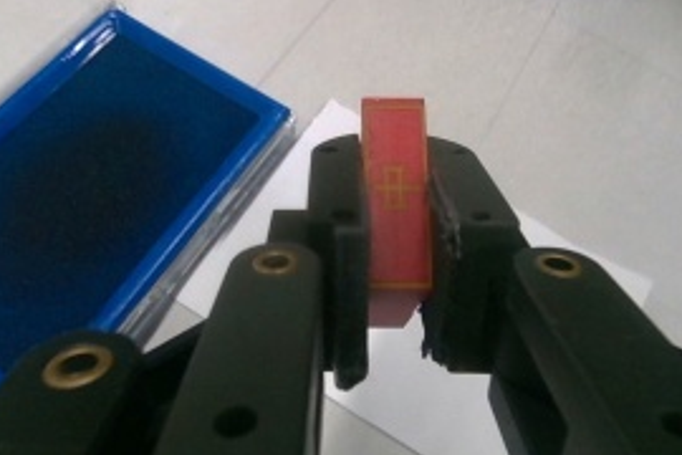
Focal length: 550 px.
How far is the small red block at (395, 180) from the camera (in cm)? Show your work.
True span ≈ 4.4 cm
Endpoints: (392, 98), (401, 323)
Span in pixels = sqrt((401 - 392)^2 + (323 - 98)^2) = 225 px
Distance from the camera = focal length * true span / span in pixels = 550 * 4.4 / 225 = 10.8 cm
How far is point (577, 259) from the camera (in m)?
0.081
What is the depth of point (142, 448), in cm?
6.4
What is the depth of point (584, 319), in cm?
6.8
